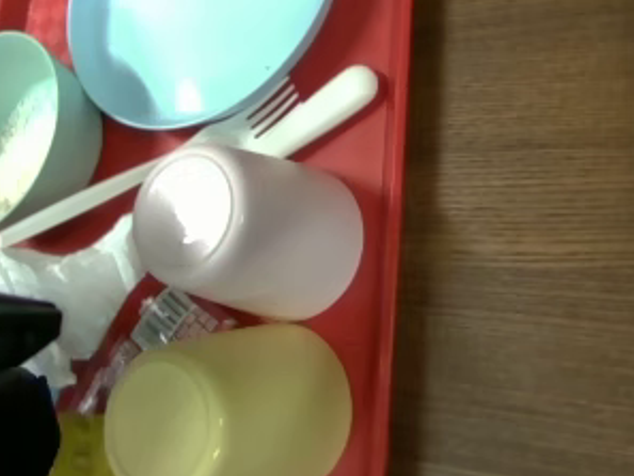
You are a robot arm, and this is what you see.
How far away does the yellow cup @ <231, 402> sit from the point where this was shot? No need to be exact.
10 in.
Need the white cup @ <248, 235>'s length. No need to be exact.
4 in.
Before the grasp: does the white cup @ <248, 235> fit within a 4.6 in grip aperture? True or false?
True.
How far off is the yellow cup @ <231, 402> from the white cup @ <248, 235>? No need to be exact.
2 in.
